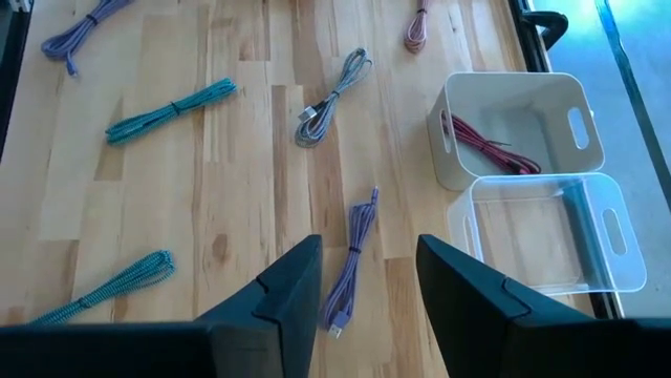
Estimate how far from the lens the spot at [522, 177] is. In cm, please.
=> around 40.1 centimetres
What distance is the spot at [512, 200] from the camera at (cm)?
=> around 47.2 centimetres
The spot at [375, 314] is how far from the camera (cm)?
=> around 40.8 centimetres
